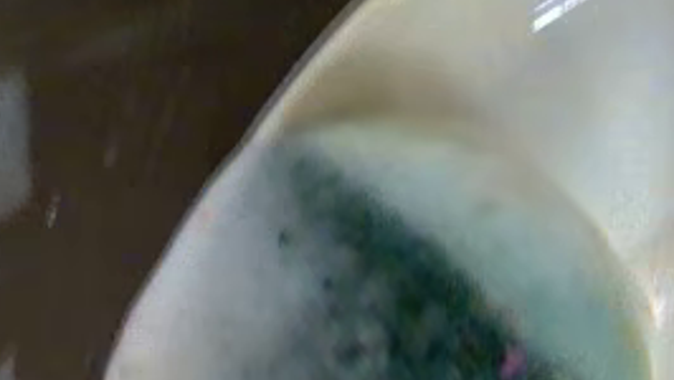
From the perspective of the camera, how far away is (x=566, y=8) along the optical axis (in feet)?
0.31

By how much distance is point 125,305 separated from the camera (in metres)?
0.10

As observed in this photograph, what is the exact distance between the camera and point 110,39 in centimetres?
9.8

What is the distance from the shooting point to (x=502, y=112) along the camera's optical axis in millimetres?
95

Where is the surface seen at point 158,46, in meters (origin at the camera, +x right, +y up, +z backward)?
(-0.022, 0.017, -0.098)

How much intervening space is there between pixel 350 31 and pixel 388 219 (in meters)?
0.02

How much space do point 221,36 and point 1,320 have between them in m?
0.04

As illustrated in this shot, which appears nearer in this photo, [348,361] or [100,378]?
[348,361]

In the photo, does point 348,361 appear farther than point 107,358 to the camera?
No

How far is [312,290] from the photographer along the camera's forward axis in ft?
0.26

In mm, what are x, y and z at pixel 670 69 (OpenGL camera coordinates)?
(37, 14, -95)

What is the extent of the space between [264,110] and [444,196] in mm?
24

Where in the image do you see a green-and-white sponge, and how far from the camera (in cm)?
[424,338], 8.1 cm

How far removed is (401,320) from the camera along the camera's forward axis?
80 millimetres

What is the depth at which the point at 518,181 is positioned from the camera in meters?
0.09

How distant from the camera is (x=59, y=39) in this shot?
0.10m
